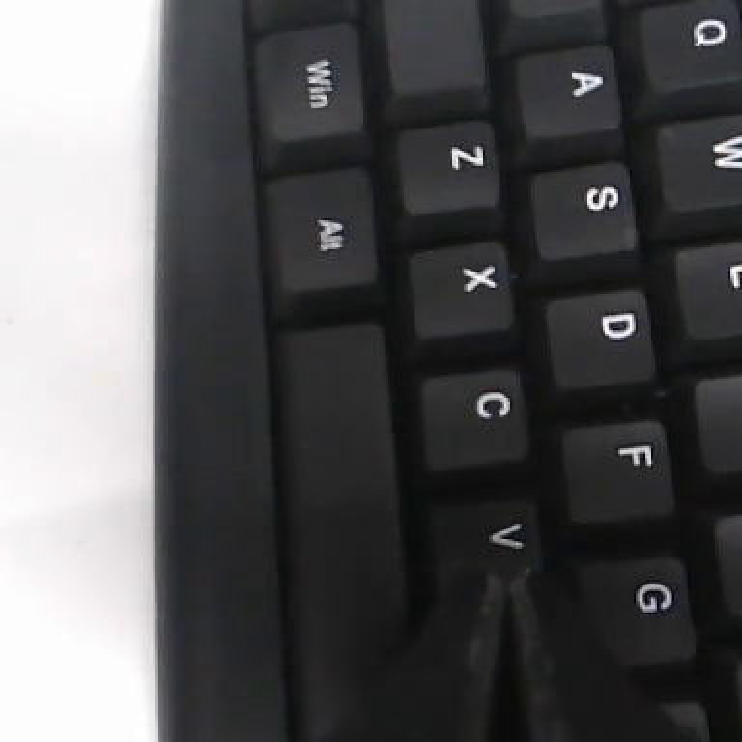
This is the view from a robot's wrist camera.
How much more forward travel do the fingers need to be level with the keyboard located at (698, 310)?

~3.0 centimetres

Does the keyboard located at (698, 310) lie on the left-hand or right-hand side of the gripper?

Right

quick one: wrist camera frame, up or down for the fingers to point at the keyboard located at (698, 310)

Up

